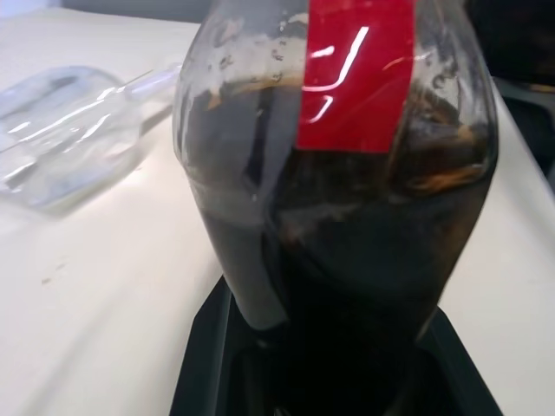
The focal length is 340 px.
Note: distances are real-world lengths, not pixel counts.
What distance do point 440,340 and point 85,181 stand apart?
25.3 cm

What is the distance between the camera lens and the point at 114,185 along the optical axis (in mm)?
246

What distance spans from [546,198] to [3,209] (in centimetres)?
38.3

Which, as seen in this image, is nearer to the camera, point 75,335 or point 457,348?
point 457,348

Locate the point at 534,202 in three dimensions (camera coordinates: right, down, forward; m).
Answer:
(0.189, -0.004, 0.246)

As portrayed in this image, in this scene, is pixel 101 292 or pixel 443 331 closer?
pixel 443 331

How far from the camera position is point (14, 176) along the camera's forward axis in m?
0.25

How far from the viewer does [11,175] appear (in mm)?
247

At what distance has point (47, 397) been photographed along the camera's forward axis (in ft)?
0.45

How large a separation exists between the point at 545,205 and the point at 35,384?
1.052 feet

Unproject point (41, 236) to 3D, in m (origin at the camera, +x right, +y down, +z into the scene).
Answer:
(-0.145, 0.017, 0.206)

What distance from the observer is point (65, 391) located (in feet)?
0.45

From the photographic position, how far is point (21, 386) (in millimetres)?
139

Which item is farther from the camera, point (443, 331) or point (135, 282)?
point (135, 282)

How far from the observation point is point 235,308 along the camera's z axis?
0.07m

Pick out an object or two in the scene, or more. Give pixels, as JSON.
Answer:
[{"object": "clear wine glass", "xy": [70, 130]}, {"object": "red label", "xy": [351, 77]}]

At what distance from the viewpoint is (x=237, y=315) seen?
0.227 ft

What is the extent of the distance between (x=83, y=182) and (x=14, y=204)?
1.76 inches
